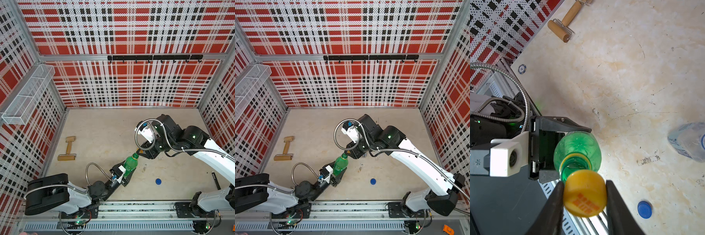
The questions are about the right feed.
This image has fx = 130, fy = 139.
fingertips → the yellow cap located at (585,193): 1.5 centimeters
